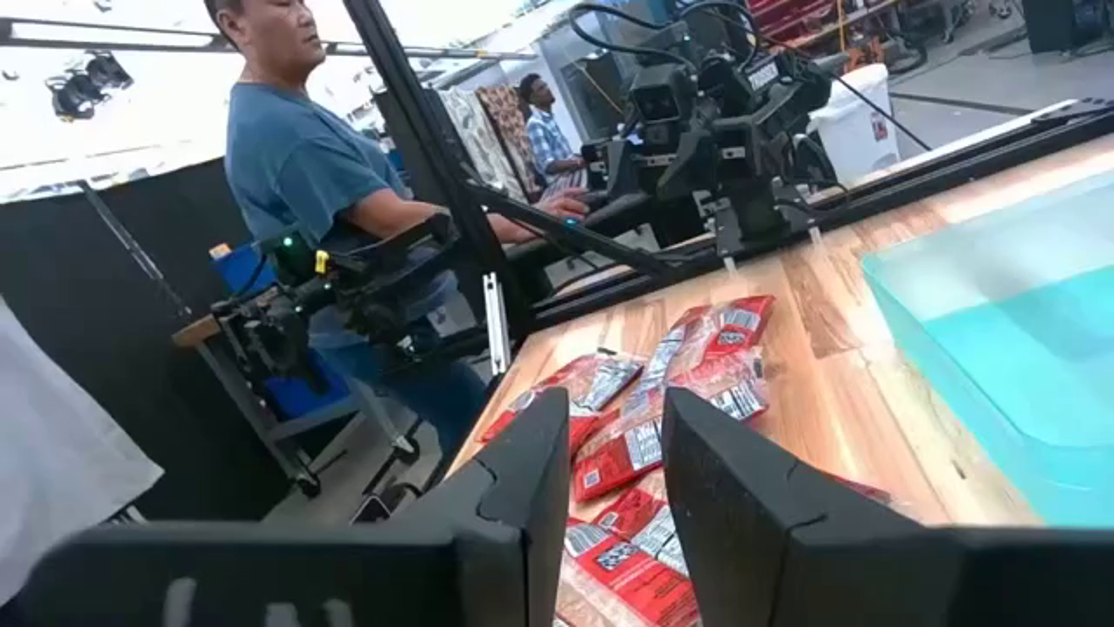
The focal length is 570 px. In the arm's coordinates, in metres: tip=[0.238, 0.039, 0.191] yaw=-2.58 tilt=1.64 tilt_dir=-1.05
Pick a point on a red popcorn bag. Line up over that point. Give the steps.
Red popcorn bag: pixel (613, 568)
Spot straight below the gripper: below the image
Error right in the image ≈ -0.055 m
Error up in the image ≈ 0.157 m
Image right, in the arm's axes = (cos(yaw), sin(yaw)) = (cos(-2.58), sin(-2.58)) = (-0.846, -0.533)
Image up, in the arm's axes = (-sin(yaw), cos(yaw)) = (0.533, -0.846)
Move = error right × image right + error up × image up = -0.055 × (-0.846, -0.533) + 0.157 × (0.533, -0.846) = (0.130, -0.104) m
Target = tip + move = (0.238, 0.039) + (0.130, -0.104) = (0.368, -0.065) m
Distance to move = √(0.130² + (-0.104)²) = 0.166 m
Lined up before the move (within 0.02 m)? 0.166 ≥ 0.02, so no
